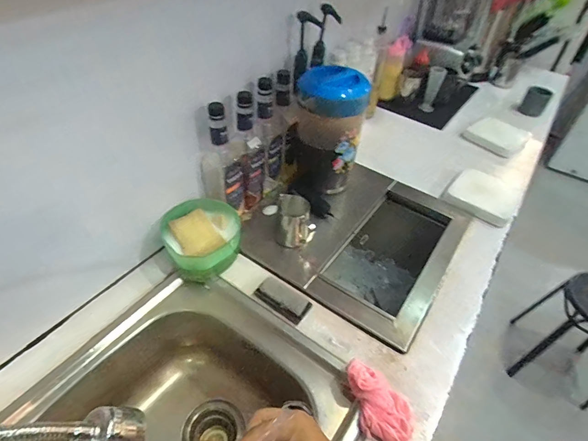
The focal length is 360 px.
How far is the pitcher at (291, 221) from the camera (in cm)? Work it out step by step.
Endpoints: (294, 194), (291, 248)
Real size ~ 11.3 cm
Size in pixels = sqrt((294 - 291)**2 + (248 - 194)**2) = 54 px
Distance from the camera = focal length * real size / size in pixels = 360 * 11.3 / 54 = 75.3 cm
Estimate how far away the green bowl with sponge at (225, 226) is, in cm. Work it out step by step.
Endpoints: (201, 197), (201, 281)
Real size ~ 17.0 cm
Size in pixels = 281 - 197 = 84 px
Distance from the camera = focal length * real size / size in pixels = 360 * 17.0 / 84 = 72.9 cm
